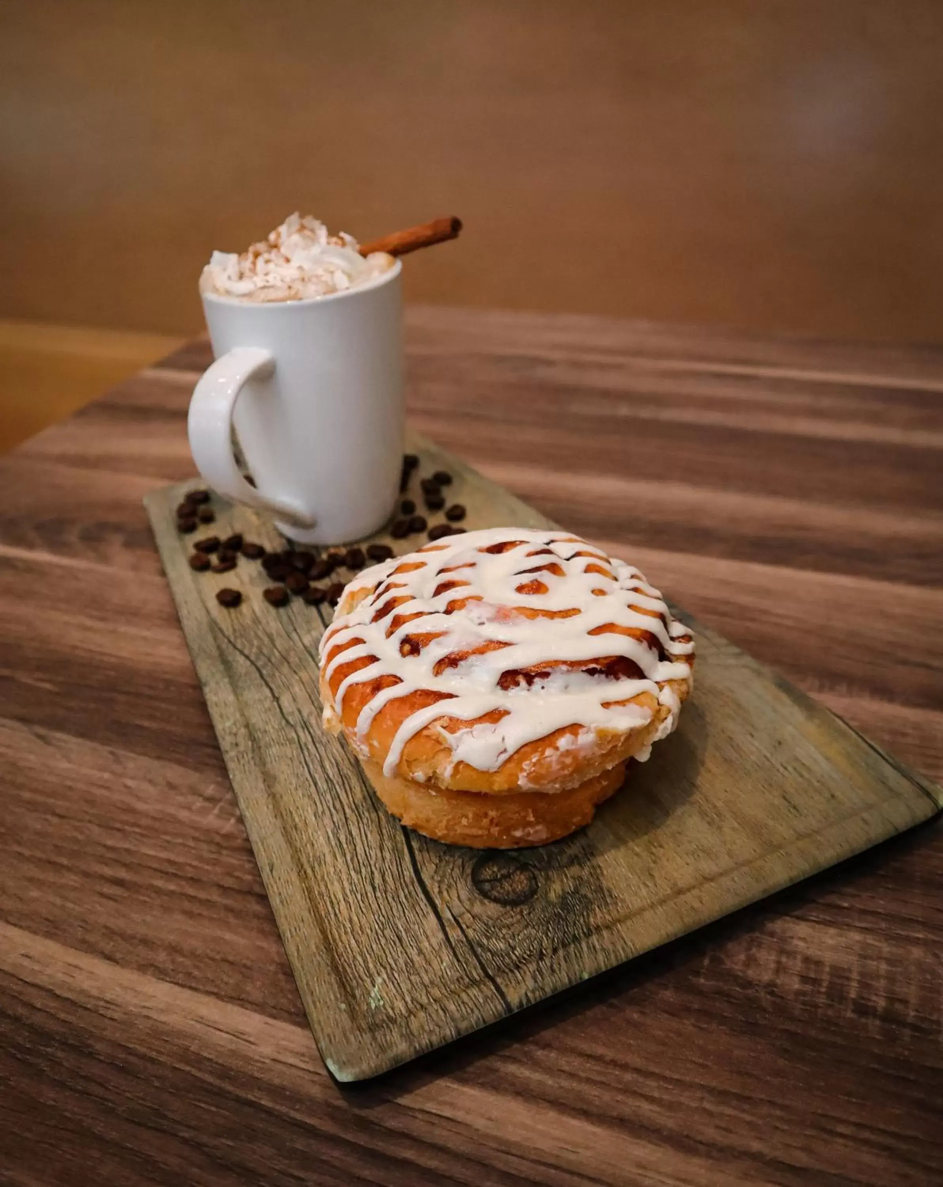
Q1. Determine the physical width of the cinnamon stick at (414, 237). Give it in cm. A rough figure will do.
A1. 1 cm

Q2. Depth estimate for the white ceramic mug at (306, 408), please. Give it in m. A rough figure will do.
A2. 0.55 m

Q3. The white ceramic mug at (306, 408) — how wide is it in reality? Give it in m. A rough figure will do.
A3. 0.09 m

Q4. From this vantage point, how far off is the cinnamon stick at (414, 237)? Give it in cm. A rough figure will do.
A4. 57 cm

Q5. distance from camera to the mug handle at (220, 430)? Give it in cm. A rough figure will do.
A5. 52 cm

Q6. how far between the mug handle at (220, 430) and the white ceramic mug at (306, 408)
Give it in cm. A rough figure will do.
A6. 5 cm

